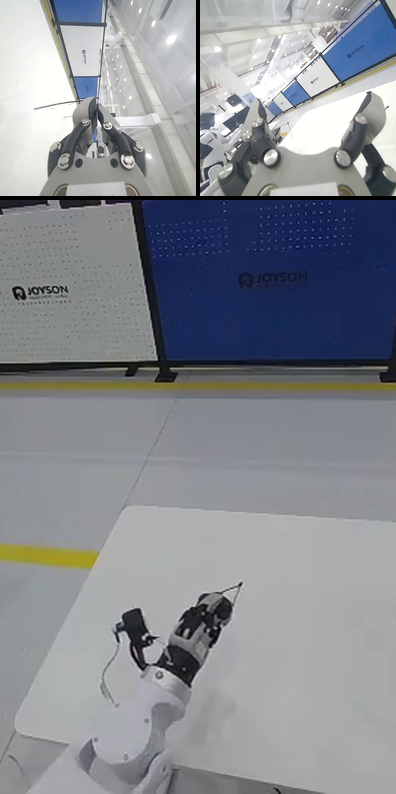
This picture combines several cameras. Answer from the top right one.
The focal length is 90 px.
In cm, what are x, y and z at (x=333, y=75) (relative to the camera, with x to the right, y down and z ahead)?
(89.5, -57.0, 219.3)

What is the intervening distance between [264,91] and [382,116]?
18.639ft

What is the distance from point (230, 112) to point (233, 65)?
203.9 centimetres

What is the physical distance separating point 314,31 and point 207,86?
5.51 meters

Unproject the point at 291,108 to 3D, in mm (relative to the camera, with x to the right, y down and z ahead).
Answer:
(-195, 388, 3808)

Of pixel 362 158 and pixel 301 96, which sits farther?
pixel 301 96

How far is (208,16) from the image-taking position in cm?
308.3

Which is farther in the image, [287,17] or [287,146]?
[287,17]

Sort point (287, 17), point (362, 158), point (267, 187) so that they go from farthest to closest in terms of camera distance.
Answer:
point (287, 17) > point (362, 158) > point (267, 187)

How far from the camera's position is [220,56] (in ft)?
12.91

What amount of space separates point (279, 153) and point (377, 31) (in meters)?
2.21

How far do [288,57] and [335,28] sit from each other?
3024 mm

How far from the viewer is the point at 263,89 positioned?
17.865ft

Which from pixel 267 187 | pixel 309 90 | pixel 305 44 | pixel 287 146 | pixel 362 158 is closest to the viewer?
pixel 267 187

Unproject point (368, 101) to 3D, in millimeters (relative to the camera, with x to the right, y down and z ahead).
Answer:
(67, 3, 76)

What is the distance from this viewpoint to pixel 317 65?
7.554 ft

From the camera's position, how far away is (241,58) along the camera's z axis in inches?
181.14

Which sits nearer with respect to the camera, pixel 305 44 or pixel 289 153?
pixel 289 153

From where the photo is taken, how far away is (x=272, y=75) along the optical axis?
5574mm

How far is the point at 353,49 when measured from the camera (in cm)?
164.4

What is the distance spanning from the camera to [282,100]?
3.85 meters

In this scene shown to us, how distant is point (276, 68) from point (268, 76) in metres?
0.67

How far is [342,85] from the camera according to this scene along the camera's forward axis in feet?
7.15
